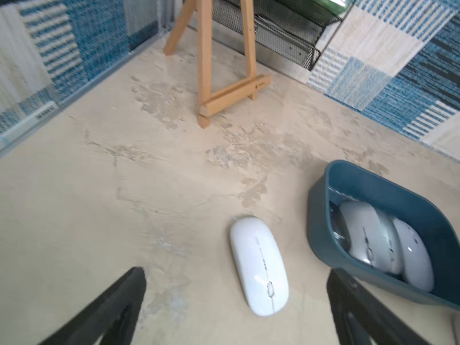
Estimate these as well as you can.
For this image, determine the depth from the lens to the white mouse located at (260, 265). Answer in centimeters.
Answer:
23.3
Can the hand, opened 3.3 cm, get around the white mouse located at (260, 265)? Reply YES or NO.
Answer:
NO
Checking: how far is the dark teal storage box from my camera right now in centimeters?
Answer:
34.2
